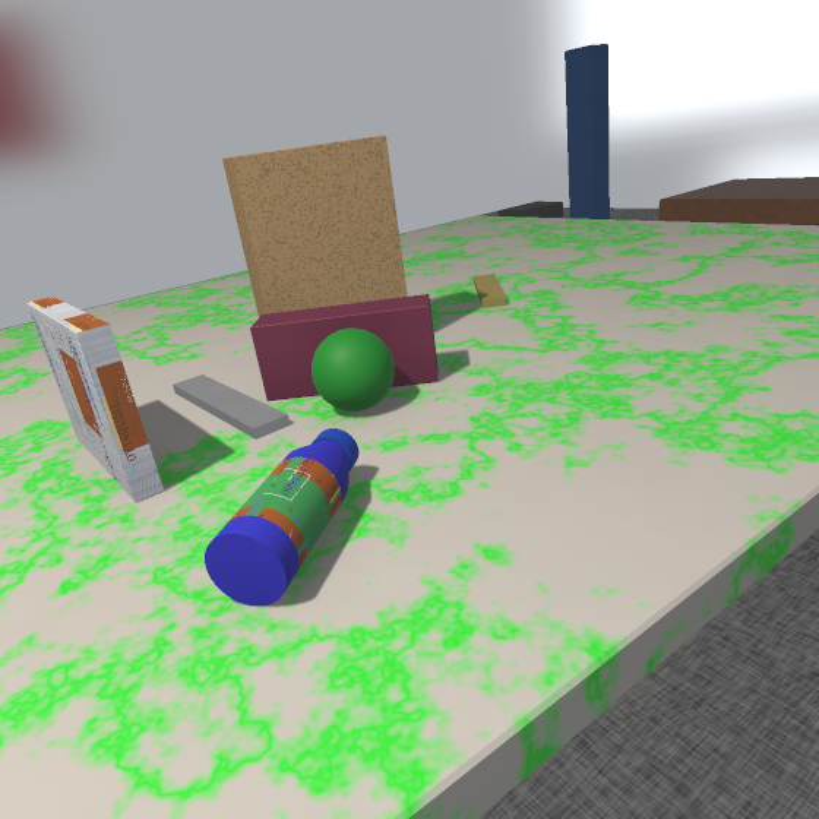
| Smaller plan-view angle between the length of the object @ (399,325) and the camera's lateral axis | 2° |
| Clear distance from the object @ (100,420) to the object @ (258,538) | 10.3 cm |
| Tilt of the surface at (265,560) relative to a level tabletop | 90° |
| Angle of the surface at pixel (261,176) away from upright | 0° |
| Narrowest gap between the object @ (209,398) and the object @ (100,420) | 7.9 cm |
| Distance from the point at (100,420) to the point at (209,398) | 15.1 cm |
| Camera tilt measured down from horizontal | 23° |
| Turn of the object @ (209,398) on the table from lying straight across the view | 50° |
